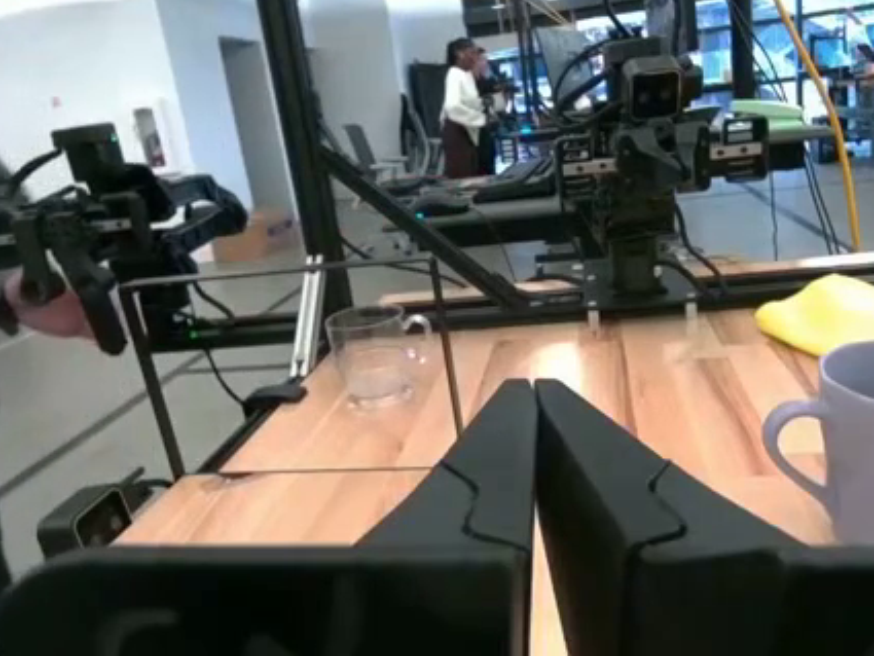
The handle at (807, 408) to the right of the gripper? (Y/N) Y
Quick check: if the gripper pushes 50 cm straight ahead, do the fingertips go beyond the handle? (Y/N) Y
